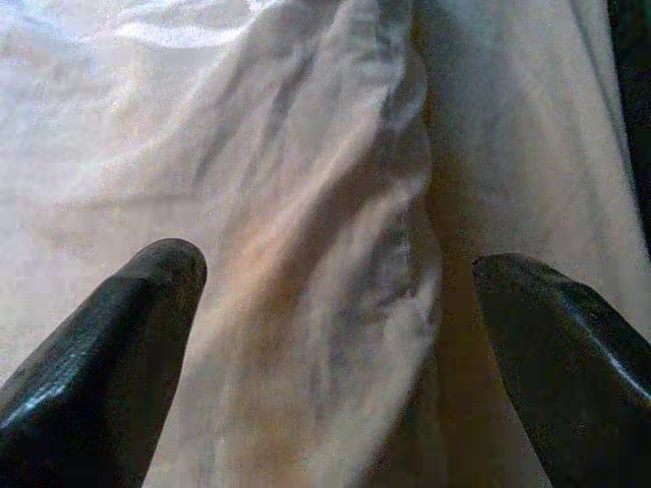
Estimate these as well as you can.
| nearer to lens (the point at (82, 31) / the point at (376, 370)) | the point at (376, 370) |
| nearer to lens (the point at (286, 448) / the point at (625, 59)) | the point at (286, 448) |
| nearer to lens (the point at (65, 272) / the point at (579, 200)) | the point at (65, 272) |
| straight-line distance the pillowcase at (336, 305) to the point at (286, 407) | 35 millimeters |
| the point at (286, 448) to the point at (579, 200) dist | 264 millimeters |
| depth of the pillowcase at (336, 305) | 134 millimeters |
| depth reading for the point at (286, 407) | 124 millimeters |
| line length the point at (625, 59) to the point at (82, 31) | 375 millimeters |
